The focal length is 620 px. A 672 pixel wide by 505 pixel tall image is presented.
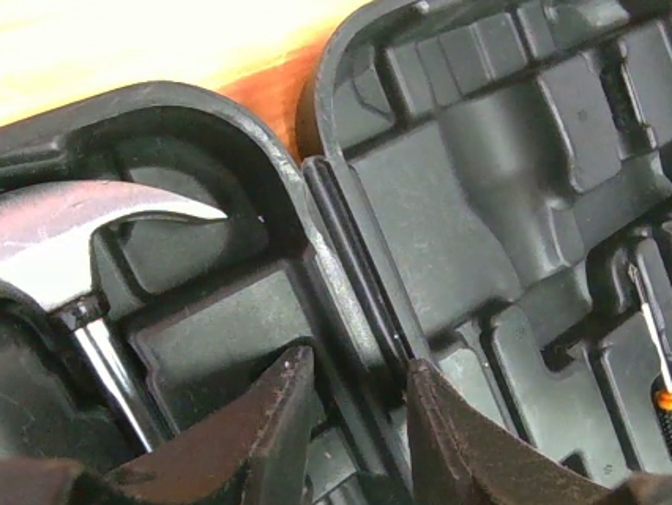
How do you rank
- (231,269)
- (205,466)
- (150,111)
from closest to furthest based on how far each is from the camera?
(205,466) < (150,111) < (231,269)

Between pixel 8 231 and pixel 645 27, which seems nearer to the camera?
pixel 8 231

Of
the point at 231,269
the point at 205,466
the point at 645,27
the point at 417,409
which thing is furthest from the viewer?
the point at 645,27

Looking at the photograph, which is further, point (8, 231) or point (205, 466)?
point (8, 231)

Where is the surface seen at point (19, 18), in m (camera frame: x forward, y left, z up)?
(0.147, 0.073, 0.054)

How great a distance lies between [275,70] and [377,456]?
0.106m

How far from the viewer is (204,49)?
0.164 m

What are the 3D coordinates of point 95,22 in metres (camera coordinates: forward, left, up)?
(0.153, 0.058, 0.055)

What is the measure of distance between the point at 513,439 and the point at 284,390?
0.042m

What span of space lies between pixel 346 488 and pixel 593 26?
171 millimetres

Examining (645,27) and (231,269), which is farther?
(645,27)

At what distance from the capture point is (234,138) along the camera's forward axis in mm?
141

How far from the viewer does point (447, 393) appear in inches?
4.37

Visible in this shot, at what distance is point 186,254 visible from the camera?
0.512 ft

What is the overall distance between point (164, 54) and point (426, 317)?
9.7 cm

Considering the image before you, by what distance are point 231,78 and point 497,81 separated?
0.084 m

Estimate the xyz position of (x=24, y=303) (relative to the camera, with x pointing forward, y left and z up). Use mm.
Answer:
(127, 64, -11)

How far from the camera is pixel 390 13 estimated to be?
15.9cm

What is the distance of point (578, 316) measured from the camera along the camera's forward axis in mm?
199

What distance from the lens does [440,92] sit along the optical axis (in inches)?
7.39

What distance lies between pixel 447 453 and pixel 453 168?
0.111 m

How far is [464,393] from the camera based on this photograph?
16.4 centimetres

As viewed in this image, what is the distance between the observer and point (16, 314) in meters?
0.128
